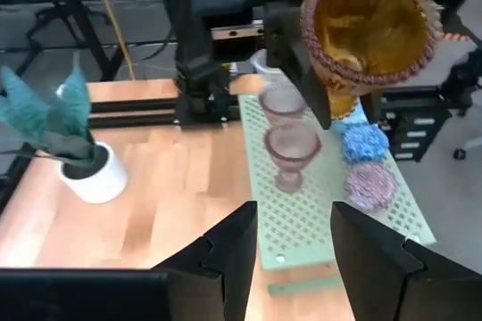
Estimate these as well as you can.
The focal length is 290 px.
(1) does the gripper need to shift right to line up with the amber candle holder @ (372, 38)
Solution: Yes.
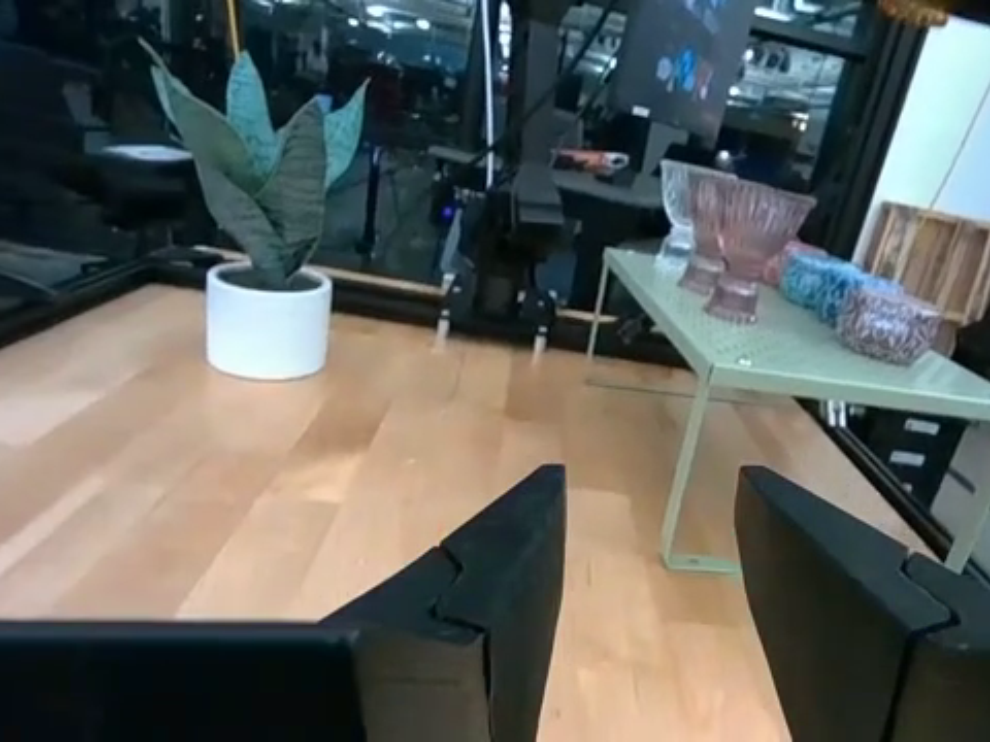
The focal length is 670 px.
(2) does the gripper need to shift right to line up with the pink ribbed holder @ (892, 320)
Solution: Yes.
